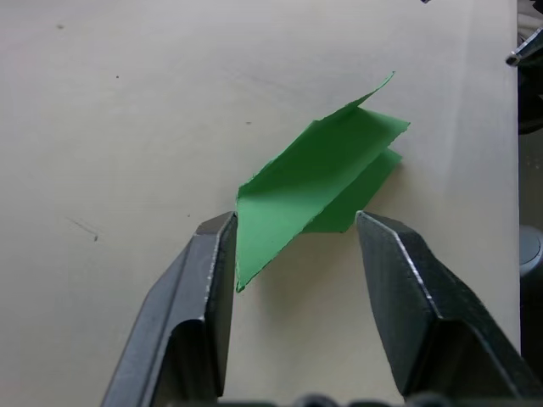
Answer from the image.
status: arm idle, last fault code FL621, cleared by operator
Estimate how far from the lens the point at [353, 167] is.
approximately 6.0 inches

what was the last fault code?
FL621

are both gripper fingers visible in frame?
Yes, both are visible.

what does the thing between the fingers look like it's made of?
It looks like folded paper or thin card.

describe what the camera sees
A folded piece of green paper or card sits on a pale, lightly marked surface between two dark gripper fingers, with some dark objects at the right edge.

